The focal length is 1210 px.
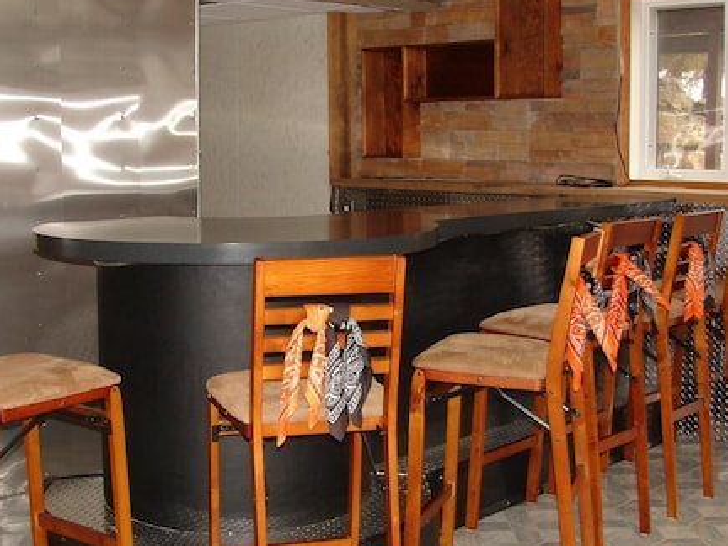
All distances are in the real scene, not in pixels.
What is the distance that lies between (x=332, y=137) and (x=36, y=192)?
8.51ft

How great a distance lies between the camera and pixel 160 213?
5113mm

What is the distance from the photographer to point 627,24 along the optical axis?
231 inches

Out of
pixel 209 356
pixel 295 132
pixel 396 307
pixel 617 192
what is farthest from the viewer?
pixel 295 132

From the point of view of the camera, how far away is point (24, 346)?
4645 mm

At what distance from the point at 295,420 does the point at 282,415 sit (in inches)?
2.6

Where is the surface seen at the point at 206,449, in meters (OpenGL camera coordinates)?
(-0.45, -0.51, -3.45)

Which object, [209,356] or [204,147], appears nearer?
[209,356]

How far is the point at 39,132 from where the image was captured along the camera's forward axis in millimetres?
4656

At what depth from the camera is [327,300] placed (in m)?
3.36

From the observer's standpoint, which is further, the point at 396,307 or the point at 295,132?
the point at 295,132

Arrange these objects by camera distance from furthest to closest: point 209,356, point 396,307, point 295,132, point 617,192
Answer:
point 295,132, point 617,192, point 209,356, point 396,307

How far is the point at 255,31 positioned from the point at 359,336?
15.8ft

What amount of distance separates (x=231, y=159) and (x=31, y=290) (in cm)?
305

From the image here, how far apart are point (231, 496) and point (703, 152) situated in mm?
3338

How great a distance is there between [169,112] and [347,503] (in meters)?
2.17

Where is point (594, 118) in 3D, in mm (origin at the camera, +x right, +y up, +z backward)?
(1133, 760, -5990)

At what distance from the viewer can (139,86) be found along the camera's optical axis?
498cm

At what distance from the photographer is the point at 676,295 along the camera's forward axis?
4.57m

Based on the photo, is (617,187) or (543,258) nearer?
(543,258)

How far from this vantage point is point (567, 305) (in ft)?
10.7

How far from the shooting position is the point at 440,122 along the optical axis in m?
6.71

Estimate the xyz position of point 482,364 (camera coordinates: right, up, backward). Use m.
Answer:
(0.33, -0.25, -3.35)
